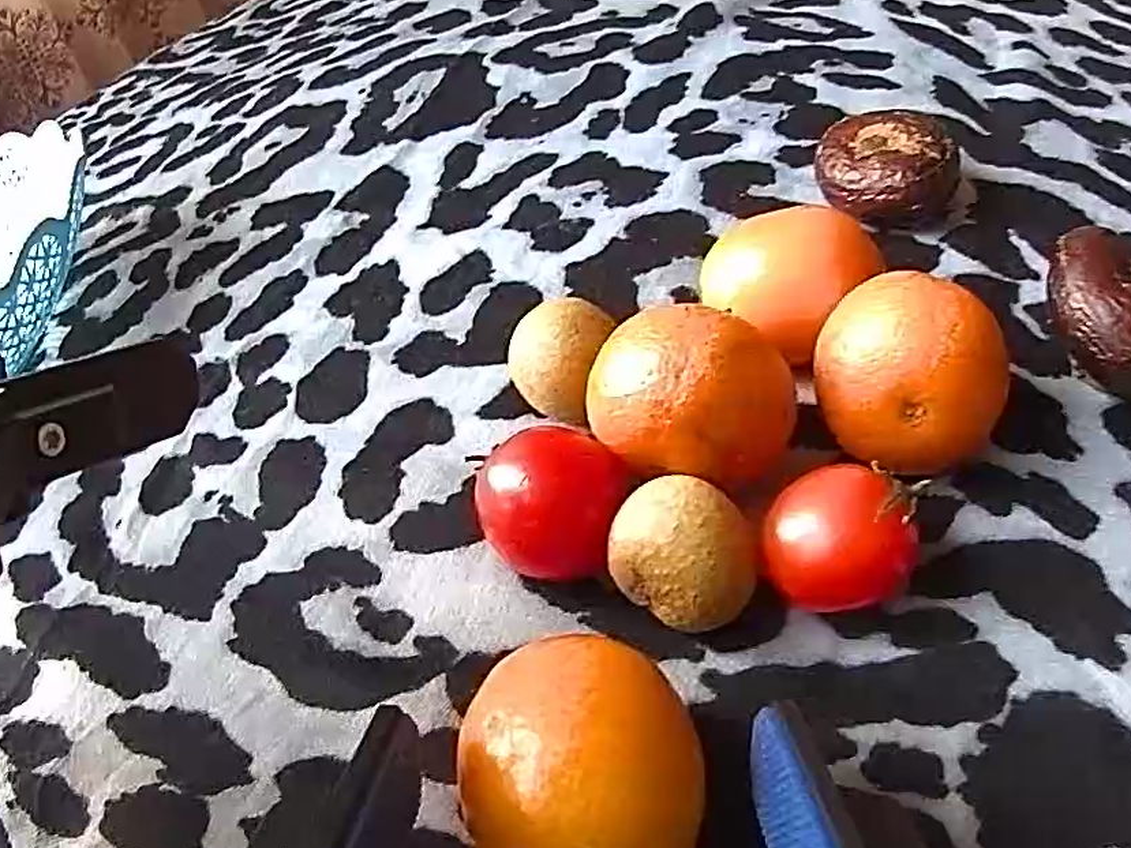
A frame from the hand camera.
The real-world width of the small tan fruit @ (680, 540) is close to 28 mm.
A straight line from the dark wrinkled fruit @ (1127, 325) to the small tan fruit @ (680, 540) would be 104 mm long.
